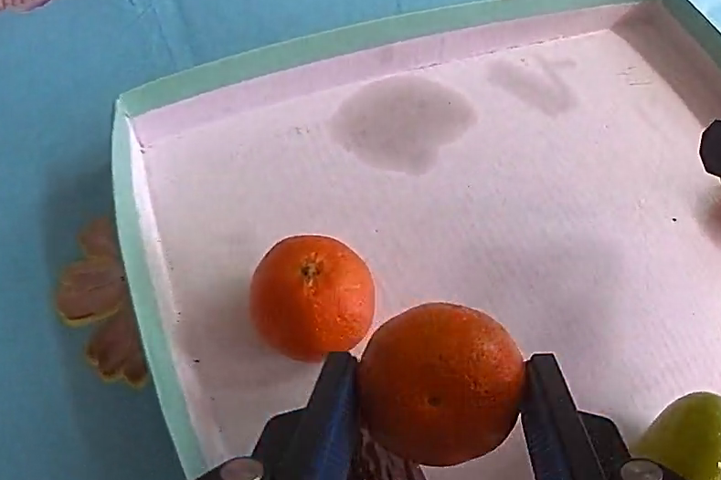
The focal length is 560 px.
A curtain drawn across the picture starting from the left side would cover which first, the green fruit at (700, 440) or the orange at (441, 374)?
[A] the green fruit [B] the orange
[B]
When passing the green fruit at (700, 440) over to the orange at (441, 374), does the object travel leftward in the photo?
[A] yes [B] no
[A]
